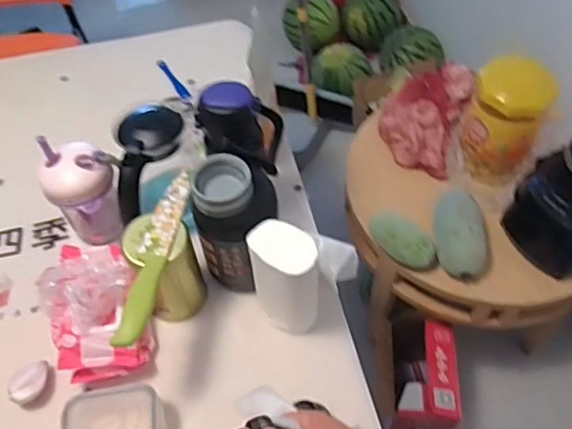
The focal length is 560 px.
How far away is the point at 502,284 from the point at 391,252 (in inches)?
8.72

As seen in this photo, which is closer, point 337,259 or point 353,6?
point 337,259

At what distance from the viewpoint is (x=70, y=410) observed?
0.655m

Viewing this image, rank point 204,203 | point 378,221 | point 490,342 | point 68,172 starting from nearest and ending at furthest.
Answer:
point 204,203, point 68,172, point 378,221, point 490,342

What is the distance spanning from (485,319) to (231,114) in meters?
0.718

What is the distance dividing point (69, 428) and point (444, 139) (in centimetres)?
94.9

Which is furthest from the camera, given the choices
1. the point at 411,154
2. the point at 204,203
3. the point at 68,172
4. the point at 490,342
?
the point at 490,342

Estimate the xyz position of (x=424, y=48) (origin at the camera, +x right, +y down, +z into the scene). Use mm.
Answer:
(463, -556, 1886)

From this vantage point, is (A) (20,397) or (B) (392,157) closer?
(A) (20,397)

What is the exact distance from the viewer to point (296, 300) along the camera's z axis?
2.164ft

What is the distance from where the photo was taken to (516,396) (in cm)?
145.9

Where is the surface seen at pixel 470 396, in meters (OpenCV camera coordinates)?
(0.479, 0.475, 1.463)

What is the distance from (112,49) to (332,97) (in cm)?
78.9

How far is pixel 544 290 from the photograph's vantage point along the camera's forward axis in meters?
1.085

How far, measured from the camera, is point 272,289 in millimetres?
695

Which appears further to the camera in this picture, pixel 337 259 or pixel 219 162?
pixel 337 259

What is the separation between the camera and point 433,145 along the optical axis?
1244mm

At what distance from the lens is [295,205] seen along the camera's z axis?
0.889m

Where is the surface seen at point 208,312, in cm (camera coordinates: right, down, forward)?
(-10.8, 13.7, 78.5)

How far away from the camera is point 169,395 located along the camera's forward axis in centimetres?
71.5

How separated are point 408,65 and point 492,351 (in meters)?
0.973

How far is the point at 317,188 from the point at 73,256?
128.8 cm

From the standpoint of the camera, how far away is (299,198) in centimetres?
89.4
